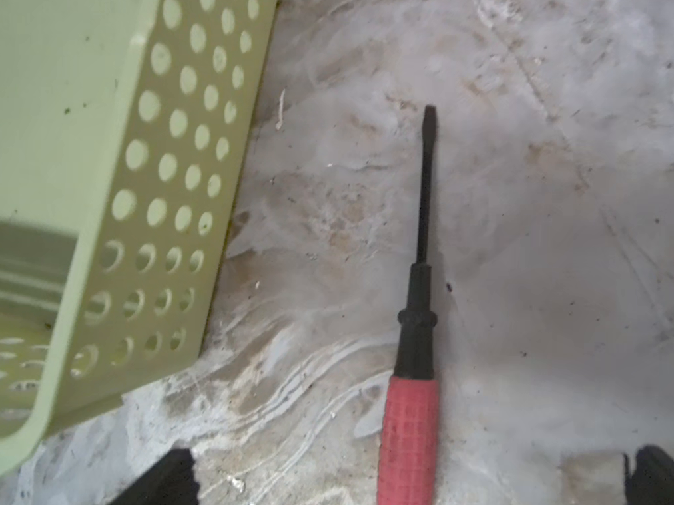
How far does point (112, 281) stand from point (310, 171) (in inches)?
3.51

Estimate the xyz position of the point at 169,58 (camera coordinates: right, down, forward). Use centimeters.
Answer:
(-5.2, -5.9, 15.1)

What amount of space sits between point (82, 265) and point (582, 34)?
20.0cm

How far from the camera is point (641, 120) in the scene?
0.542 ft

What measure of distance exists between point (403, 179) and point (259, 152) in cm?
6.9

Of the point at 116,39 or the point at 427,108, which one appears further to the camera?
the point at 116,39

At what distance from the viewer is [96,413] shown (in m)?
0.16

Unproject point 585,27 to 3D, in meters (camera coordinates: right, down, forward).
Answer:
(0.108, -0.092, 0.174)

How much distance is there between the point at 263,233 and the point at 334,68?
0.08 meters

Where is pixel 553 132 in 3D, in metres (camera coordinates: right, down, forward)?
(0.093, -0.048, 0.176)

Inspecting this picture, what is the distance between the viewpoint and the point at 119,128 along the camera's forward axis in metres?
0.14

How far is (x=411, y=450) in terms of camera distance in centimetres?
16.6

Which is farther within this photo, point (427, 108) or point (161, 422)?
point (161, 422)

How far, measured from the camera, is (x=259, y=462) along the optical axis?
20.6cm

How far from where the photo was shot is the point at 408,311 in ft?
0.58

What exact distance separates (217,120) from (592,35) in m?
0.16

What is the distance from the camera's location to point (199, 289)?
0.20 m

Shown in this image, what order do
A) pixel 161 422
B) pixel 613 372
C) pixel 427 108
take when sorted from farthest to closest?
pixel 161 422, pixel 427 108, pixel 613 372

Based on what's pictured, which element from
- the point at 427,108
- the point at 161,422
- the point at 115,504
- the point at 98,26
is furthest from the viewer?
the point at 98,26

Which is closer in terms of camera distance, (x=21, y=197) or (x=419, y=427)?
(x=419, y=427)

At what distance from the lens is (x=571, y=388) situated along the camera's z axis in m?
0.17

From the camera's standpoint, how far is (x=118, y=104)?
0.453 feet

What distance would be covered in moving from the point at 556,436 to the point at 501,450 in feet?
0.07
